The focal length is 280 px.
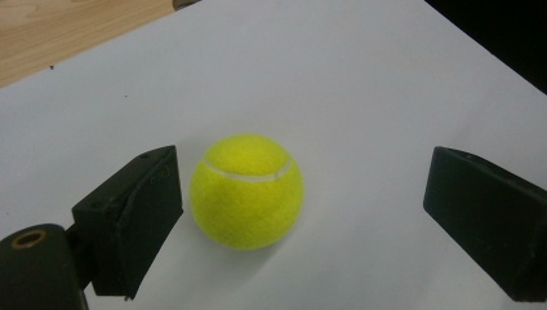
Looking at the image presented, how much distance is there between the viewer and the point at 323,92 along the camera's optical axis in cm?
25.7

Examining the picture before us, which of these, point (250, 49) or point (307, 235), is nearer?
point (307, 235)

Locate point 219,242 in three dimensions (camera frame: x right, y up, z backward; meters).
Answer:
(-0.029, -0.047, -0.150)

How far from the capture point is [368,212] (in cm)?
21.9

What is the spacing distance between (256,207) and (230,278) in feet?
0.225

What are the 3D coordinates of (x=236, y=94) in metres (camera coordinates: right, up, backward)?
(-0.031, 0.050, -0.234)

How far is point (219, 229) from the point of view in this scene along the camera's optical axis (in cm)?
14.1

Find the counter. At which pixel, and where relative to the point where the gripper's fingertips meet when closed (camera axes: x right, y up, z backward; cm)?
(360, 97), offset (7.3, 6.2, -15.2)

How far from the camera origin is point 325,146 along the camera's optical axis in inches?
9.20

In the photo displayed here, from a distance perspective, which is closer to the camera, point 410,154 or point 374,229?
point 374,229

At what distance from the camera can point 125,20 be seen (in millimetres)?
255

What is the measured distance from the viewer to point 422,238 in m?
0.221

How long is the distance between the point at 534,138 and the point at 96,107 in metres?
0.421

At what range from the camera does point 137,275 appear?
7.0 centimetres

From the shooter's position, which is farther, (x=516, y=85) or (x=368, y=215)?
(x=516, y=85)

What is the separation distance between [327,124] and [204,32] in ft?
0.453

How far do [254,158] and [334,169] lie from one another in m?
0.104

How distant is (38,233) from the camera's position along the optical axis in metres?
0.059
